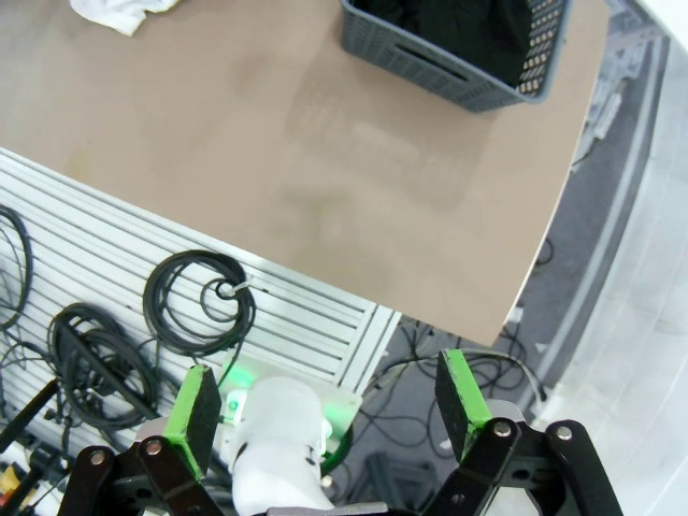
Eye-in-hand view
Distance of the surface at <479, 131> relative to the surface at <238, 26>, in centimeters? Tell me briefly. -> Best guess: 32.3 cm.
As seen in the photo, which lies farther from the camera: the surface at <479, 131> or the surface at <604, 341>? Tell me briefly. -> The surface at <604, 341>.
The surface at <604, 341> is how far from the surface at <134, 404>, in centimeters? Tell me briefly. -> Around 160.6 cm, point to point.
